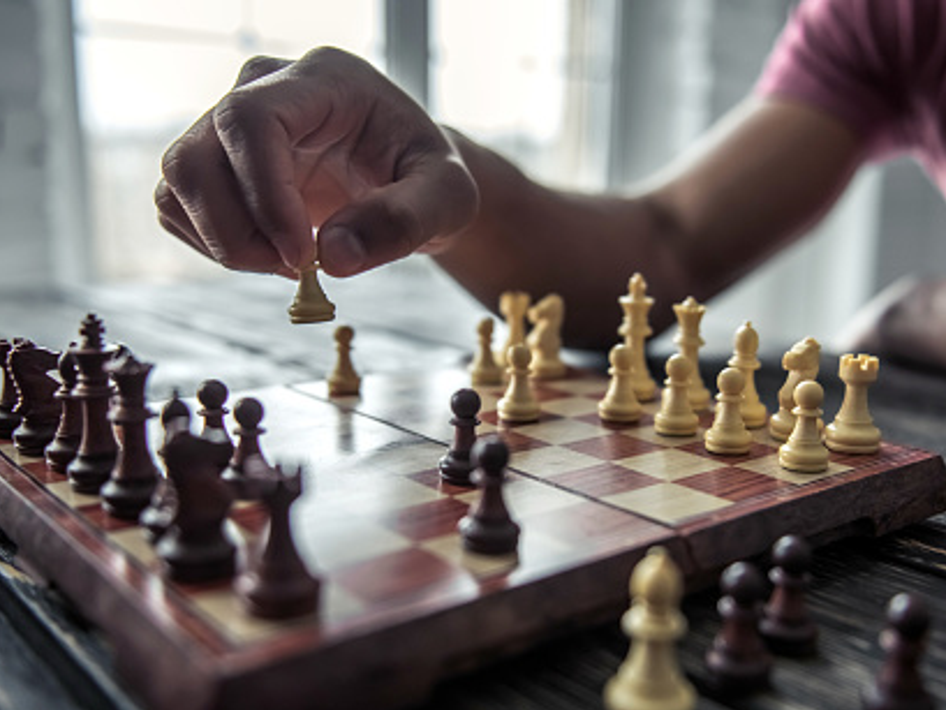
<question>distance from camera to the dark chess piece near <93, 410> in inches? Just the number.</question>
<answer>18.9</answer>
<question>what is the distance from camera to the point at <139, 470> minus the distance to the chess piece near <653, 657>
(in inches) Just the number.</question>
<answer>3.1</answer>
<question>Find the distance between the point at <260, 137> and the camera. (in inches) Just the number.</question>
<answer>20.9</answer>
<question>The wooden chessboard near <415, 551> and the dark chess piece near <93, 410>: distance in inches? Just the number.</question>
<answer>5.2</answer>
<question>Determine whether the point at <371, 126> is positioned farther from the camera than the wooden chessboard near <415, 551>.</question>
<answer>Yes.</answer>
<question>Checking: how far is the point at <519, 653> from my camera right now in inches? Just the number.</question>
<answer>15.8</answer>
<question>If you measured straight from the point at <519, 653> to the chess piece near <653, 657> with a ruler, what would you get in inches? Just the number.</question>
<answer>1.8</answer>
